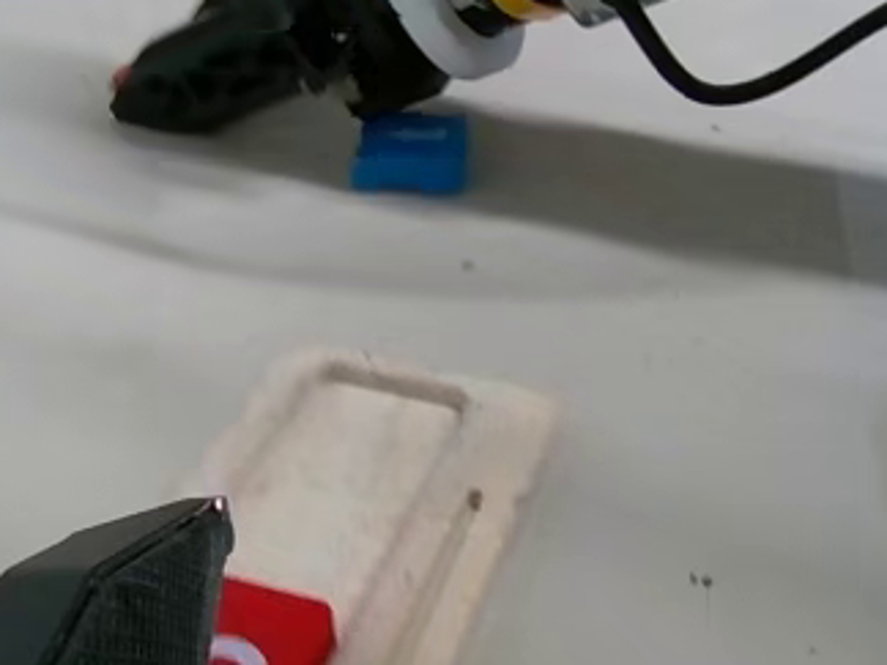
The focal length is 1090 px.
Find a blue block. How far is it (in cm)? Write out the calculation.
Location: (409, 149)
Endpoints: (354, 154), (466, 154)
Apparent size = 466 - 354 = 112 px
Real size ≈ 3.0 cm
Depth = focal length * real size / apparent size = 1090 * 3.0 / 112 = 29.2 cm
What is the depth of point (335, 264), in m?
0.264
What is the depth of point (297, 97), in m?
0.332
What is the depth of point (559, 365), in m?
0.238
